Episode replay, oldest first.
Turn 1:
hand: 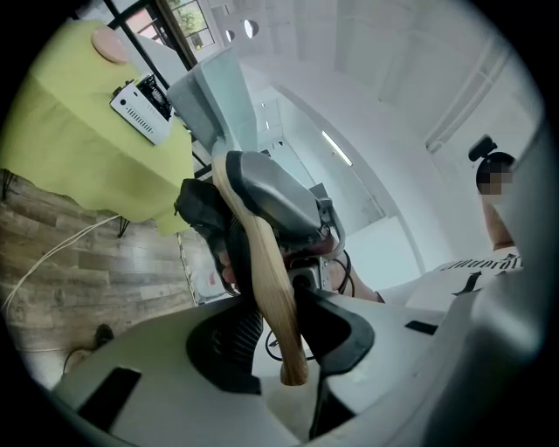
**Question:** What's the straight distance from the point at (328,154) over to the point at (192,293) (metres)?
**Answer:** 4.37 m

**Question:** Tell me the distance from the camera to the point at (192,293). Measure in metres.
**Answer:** 1.18 m

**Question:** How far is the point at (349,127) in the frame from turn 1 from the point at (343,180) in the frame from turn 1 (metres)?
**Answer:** 2.17 m

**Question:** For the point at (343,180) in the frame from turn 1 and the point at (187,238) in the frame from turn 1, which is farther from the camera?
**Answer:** The point at (343,180) in the frame from turn 1

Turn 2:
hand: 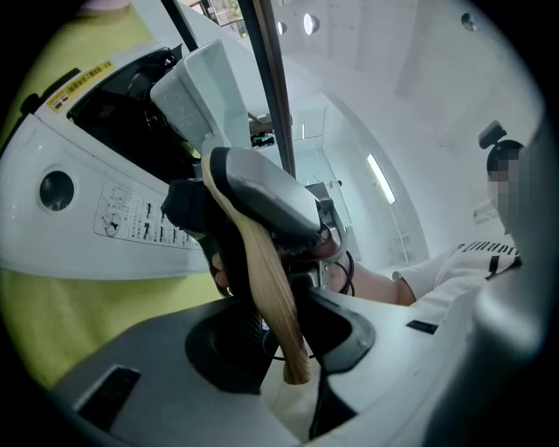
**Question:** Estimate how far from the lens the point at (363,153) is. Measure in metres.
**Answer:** 2.87 m

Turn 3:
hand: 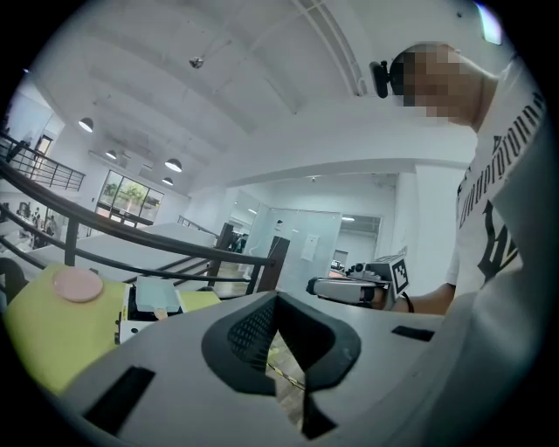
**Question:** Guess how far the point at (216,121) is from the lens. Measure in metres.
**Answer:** 3.06 m

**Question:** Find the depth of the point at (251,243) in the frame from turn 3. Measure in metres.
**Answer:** 4.65 m

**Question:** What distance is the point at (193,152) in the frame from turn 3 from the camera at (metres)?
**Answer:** 4.62 m

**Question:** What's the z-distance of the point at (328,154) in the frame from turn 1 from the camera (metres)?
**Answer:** 3.50 m

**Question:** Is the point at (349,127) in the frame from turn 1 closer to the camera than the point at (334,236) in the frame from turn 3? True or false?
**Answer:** True

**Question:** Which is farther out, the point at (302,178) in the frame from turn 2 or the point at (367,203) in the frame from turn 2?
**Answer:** The point at (302,178) in the frame from turn 2

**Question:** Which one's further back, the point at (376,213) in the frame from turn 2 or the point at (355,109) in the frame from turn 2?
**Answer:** The point at (376,213) in the frame from turn 2

